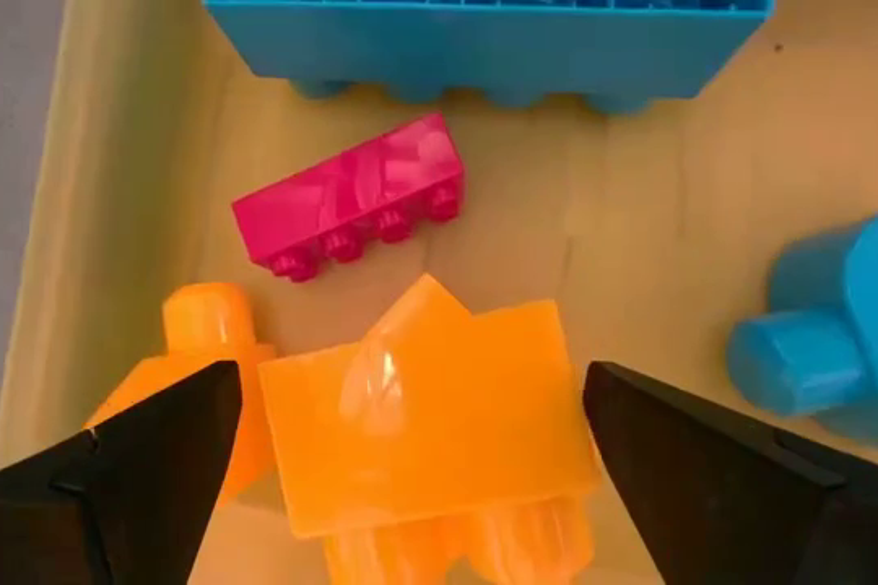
jaw tip to the red block at pixel (353, 194) distance - 59 mm
jaw tip to the long blue block at pixel (480, 39) distance - 85 mm
jaw tip to the orange block at pixel (415, 405) distance - 5 mm
